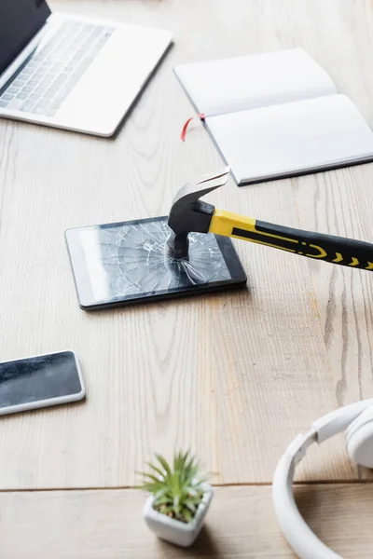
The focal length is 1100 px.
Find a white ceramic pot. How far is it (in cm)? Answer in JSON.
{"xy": [176, 525], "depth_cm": 102.2}
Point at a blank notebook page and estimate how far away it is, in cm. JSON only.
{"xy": [253, 82], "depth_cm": 157.3}
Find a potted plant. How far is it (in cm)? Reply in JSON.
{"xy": [176, 498], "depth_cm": 101.7}
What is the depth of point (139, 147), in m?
1.481
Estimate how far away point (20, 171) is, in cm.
143.4
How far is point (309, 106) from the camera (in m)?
1.521
